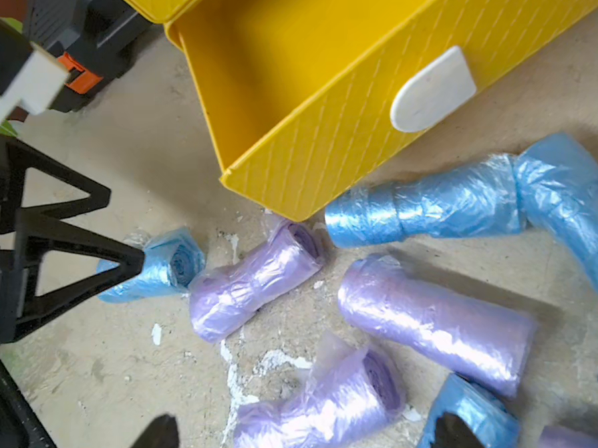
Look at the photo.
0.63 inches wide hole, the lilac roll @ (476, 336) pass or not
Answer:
No
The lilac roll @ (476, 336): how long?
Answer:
About 3.9 inches
